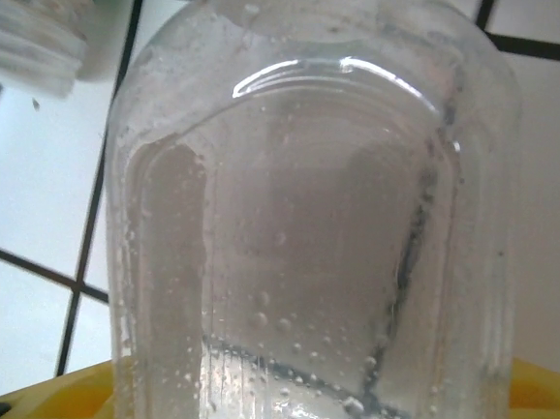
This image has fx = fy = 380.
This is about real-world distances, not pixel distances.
- the spot at (x=114, y=295) distance from the spot at (x=77, y=83): 71 mm
- the spot at (x=114, y=295) range from camera: 125 mm
- range to the spot at (x=118, y=396): 67 mm
- distance from the spot at (x=118, y=396) to the spot at (x=84, y=310): 73 mm
